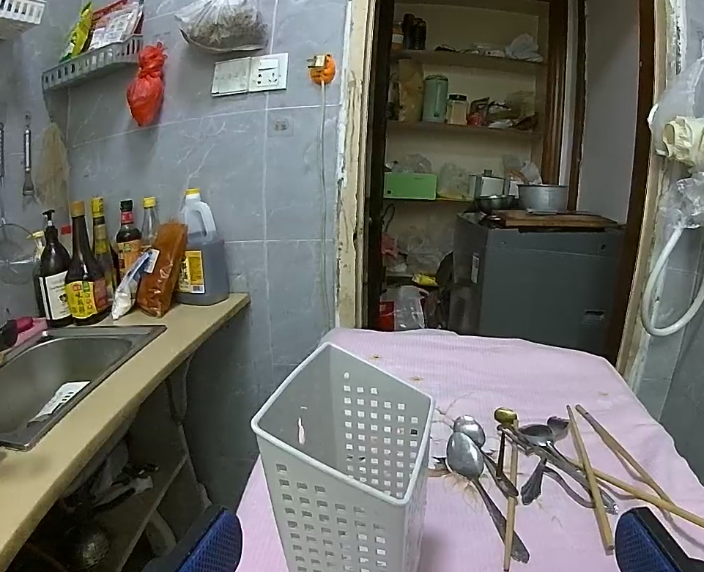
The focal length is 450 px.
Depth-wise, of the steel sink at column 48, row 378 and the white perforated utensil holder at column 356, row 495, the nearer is the white perforated utensil holder.
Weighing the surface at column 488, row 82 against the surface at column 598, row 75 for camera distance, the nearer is the surface at column 598, row 75.
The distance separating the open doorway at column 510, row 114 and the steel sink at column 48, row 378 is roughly 2160 mm.
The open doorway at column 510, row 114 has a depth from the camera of 2064 mm.
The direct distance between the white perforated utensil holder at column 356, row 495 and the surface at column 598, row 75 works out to 1977 mm.
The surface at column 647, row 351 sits 935 mm from the camera.
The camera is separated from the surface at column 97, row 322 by 896 mm.
